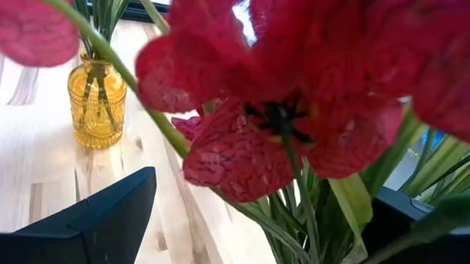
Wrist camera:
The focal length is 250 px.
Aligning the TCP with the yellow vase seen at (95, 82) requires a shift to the left.
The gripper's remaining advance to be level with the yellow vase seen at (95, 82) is 19cm.
